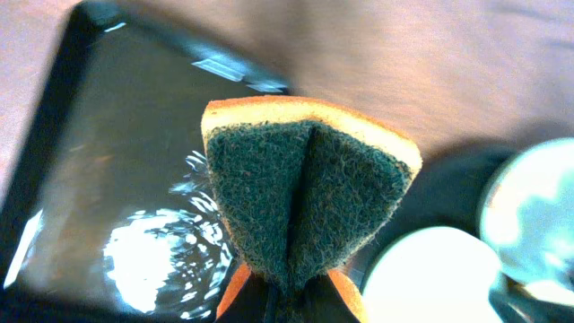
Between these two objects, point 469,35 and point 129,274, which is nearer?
point 129,274

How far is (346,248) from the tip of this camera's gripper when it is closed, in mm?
30

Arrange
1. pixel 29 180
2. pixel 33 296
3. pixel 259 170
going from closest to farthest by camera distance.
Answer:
pixel 259 170, pixel 29 180, pixel 33 296

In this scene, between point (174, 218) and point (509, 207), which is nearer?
point (174, 218)

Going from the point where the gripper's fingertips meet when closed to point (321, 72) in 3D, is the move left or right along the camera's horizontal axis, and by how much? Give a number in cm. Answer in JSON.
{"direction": "right", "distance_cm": 3.5}

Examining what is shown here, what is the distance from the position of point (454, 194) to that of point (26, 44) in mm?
461

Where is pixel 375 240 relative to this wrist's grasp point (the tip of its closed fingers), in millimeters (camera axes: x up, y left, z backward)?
(-58, -101, -243)

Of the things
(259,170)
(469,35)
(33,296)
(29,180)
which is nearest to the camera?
(259,170)

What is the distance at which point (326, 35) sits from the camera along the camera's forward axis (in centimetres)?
30.3

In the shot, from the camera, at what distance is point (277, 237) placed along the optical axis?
2.92 inches

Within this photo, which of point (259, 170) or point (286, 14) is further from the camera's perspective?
point (286, 14)

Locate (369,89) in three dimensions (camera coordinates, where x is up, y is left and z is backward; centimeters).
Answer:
(8.0, -8.9, -32.1)

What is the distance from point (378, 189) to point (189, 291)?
283mm

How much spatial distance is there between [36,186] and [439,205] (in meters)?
0.41

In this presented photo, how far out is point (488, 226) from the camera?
364 mm

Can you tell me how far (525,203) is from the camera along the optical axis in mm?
369

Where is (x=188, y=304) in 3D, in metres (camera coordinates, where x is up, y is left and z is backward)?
(-0.144, 0.102, -0.293)

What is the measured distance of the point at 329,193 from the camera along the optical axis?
71mm

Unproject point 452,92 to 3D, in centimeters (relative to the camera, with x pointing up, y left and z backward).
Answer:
(8.3, -19.6, -34.7)

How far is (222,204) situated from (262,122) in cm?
2.2

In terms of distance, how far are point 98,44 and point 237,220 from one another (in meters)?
0.26

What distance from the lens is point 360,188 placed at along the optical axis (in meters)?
0.07

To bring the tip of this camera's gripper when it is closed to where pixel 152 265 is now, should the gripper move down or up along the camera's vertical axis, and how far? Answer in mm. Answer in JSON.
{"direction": "down", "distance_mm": 66}

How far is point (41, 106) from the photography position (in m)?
0.22

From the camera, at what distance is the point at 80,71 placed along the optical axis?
0.25 m

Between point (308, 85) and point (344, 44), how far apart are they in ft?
0.20

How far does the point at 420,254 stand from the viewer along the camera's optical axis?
0.35 metres
